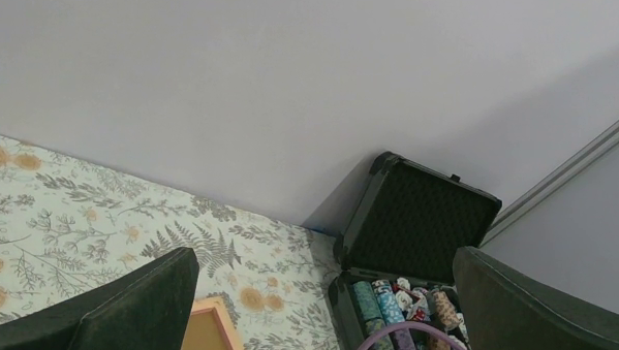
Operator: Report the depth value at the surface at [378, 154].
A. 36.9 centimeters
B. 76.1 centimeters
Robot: B
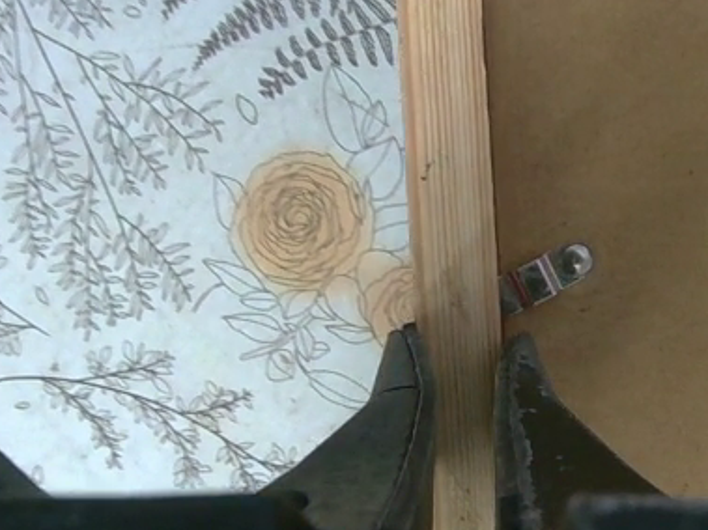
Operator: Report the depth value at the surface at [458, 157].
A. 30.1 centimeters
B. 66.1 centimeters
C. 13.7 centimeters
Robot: C
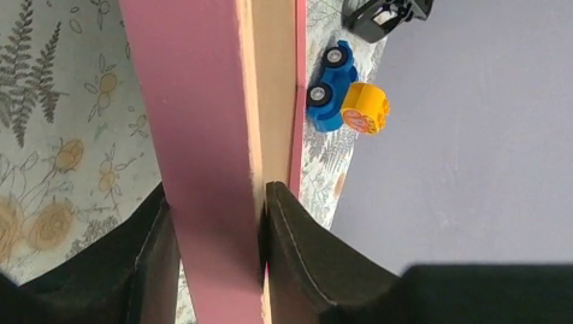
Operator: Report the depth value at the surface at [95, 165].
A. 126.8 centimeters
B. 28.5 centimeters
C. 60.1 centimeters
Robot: B
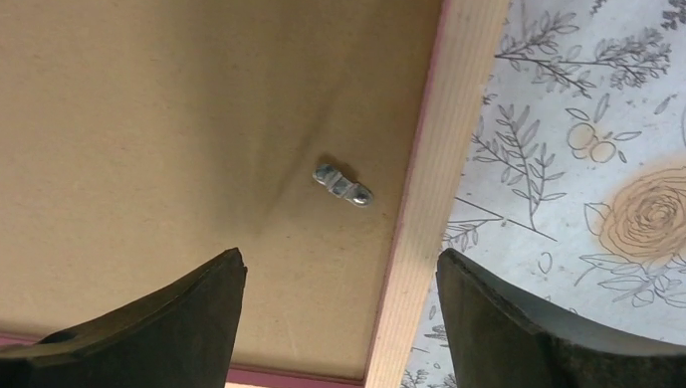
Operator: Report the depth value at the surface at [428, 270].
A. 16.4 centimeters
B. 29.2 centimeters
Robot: A
